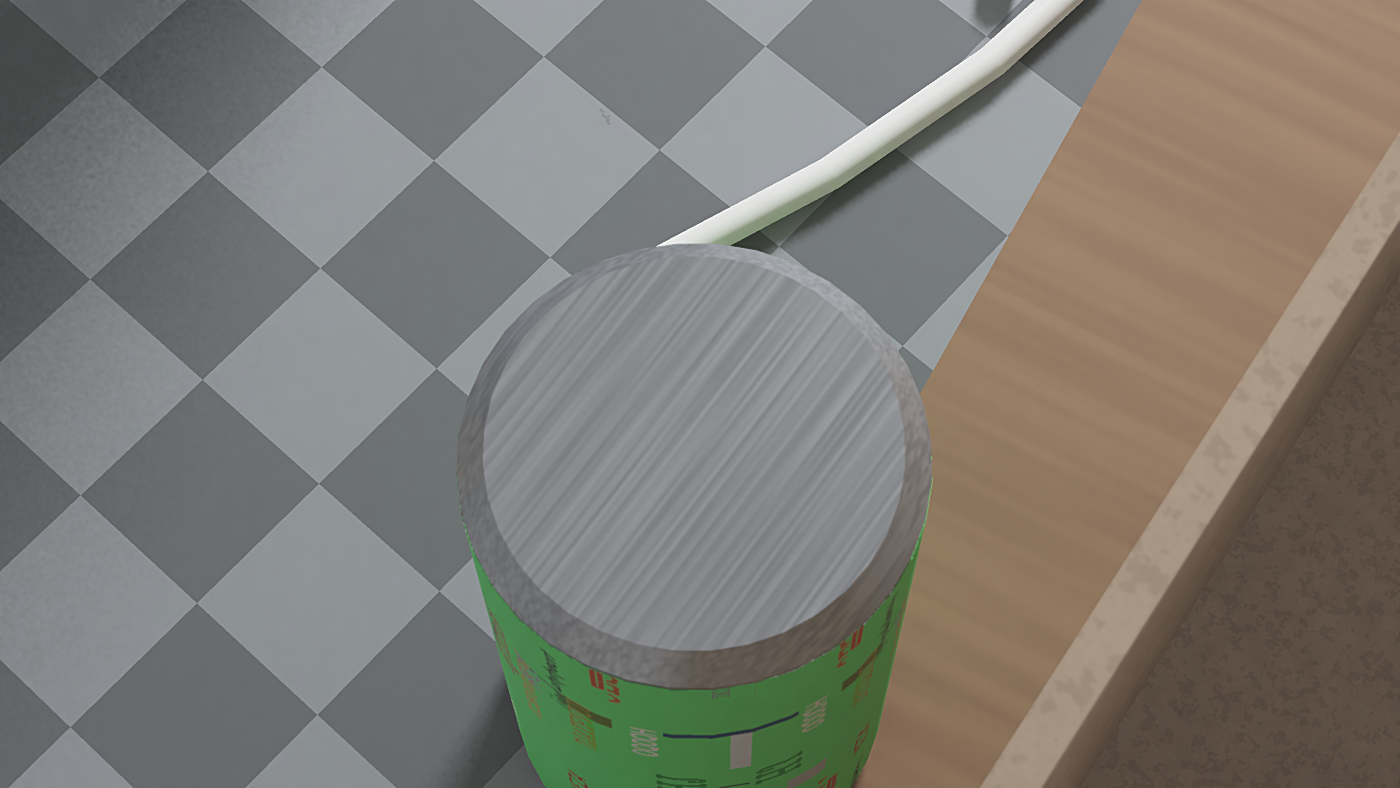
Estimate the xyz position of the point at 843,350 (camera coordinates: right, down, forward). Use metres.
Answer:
(0.020, -0.006, 0.357)

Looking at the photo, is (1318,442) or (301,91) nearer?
(1318,442)

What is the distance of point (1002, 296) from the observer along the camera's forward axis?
1.619ft

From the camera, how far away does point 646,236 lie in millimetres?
499

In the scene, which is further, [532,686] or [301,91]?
[301,91]

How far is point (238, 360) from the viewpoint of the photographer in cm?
49.0

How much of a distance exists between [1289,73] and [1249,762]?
0.14 metres

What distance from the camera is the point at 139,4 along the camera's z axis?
1.704ft

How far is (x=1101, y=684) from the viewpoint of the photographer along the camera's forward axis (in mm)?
237

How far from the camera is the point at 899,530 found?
0.35 meters

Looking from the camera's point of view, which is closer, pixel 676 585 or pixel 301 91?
pixel 676 585

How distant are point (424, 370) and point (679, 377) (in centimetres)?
14.2

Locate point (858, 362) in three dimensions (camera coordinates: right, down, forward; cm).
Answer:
(2.2, -0.4, 35.6)

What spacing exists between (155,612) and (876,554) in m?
0.18

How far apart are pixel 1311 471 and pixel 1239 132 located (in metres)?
0.07

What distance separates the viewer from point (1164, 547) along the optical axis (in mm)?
242

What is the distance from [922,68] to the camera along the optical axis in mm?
513
